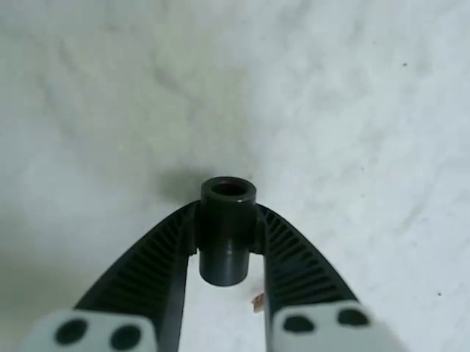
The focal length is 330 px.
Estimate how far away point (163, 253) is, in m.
0.10
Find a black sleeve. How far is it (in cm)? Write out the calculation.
Position in the image: (224, 257)
Endpoints: (229, 177), (229, 286)
Apparent size = 286 − 177 = 109 px
Actual size ≈ 4.2 cm
Distance = focal length × actual size / apparent size = 330 × 4.2 / 109 = 12.7 cm
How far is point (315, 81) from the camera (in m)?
0.13
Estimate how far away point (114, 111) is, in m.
0.12
